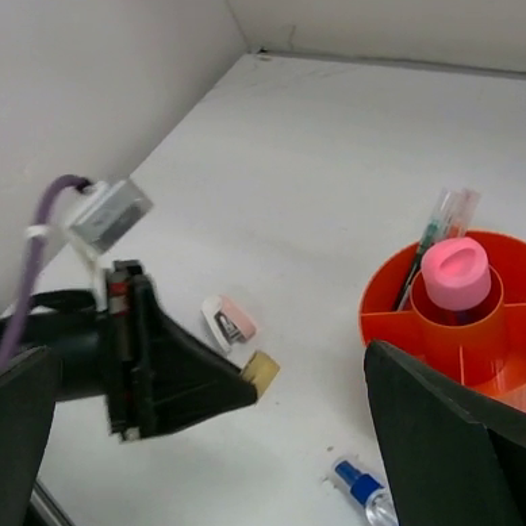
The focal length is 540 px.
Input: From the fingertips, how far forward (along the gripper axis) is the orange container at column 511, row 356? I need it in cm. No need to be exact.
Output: About 14 centimeters.
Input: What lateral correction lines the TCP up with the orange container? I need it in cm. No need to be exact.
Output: 23 centimeters right.
